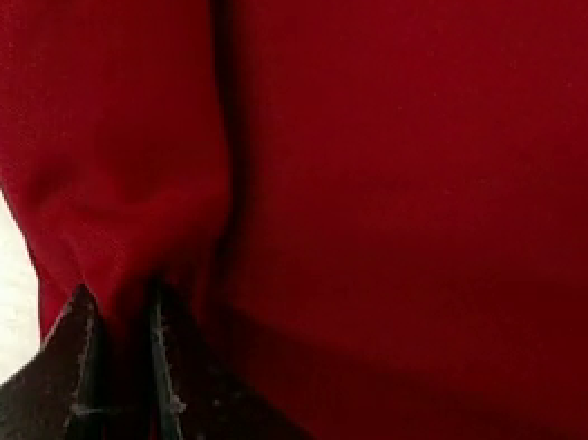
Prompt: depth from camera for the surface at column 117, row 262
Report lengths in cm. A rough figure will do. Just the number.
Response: 13

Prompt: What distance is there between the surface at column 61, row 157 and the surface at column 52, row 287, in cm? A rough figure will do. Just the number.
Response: 3

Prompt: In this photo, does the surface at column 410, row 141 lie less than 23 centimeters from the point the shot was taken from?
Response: Yes.

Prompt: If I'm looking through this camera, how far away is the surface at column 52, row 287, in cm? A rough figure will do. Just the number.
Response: 15

